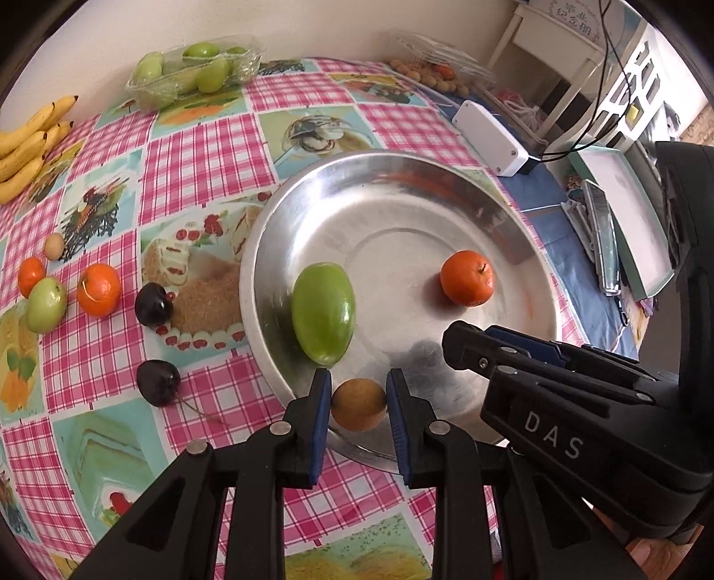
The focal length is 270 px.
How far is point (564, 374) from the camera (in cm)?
7.3
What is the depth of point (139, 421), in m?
0.12
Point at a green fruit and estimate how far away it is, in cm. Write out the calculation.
Location: (323, 295)
Edge pixels: (291, 314), (355, 314)
Size in the image = 355 − 291 = 64 px
Real size ≈ 3.4 cm
Depth = focal length × real size / size in the image = 270 × 3.4 / 64 = 14.3 cm
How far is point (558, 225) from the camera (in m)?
0.29
